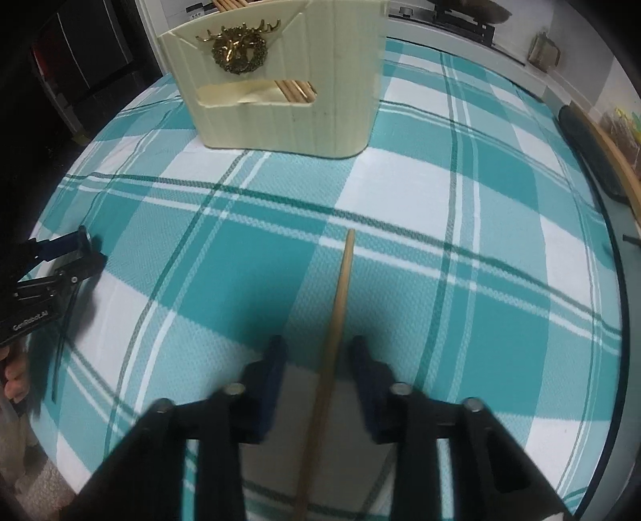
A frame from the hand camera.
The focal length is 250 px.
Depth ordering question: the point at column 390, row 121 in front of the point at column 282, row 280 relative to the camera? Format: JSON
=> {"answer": false}
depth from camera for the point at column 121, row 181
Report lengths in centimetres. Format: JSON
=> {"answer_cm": 19.2}
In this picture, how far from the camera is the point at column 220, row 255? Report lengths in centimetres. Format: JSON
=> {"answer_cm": 14.8}
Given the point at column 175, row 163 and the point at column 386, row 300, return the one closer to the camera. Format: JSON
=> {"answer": "point at column 386, row 300"}
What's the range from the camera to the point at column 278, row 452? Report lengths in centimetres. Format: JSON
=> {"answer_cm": 10.4}
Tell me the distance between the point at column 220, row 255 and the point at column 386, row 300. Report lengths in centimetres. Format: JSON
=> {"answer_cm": 10.5}
